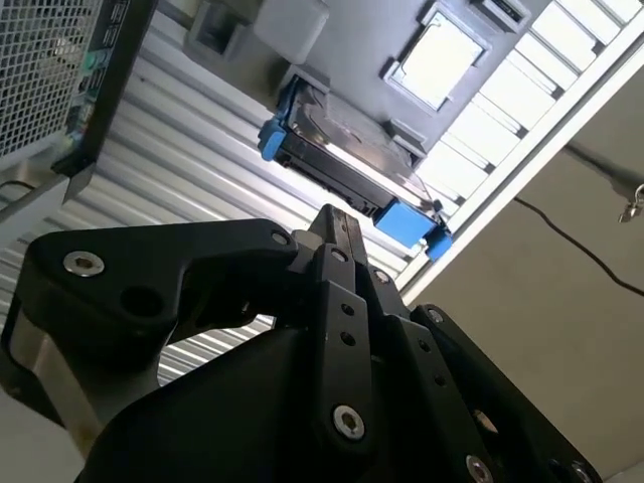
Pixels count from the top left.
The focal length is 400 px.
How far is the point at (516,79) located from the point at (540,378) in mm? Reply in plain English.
The distance of the point at (516,79) from the point at (540,378) is about 1757 mm.
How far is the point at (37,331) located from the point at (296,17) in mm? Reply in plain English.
The distance of the point at (37,331) from the point at (296,17) is about 164 mm.
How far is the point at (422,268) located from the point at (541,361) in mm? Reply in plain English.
The distance of the point at (422,268) from the point at (541,361) is about 1544 mm.
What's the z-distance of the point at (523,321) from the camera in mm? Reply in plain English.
The point at (523,321) is at a depth of 1531 mm.
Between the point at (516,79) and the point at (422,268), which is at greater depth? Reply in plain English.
Measured from the camera, the farther of the point at (516,79) and the point at (422,268) is the point at (422,268).
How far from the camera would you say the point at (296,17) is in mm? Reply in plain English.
Looking through the camera, the point at (296,17) is about 178 mm away.
